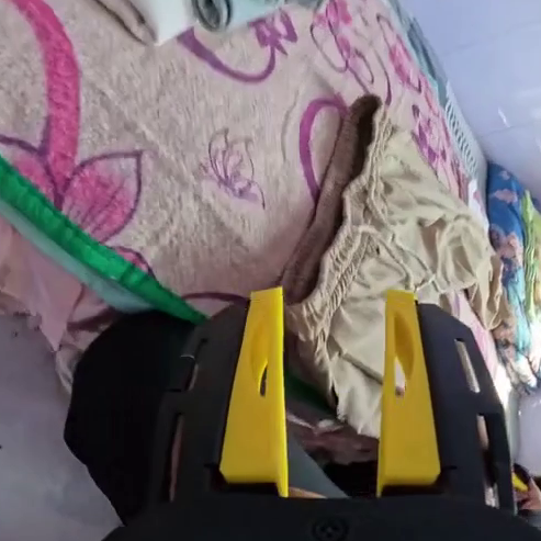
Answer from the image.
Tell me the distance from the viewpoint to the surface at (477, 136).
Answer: 145.8 centimeters
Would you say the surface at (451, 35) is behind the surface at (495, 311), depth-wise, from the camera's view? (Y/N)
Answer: Y
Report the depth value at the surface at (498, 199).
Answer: 130.1 centimeters
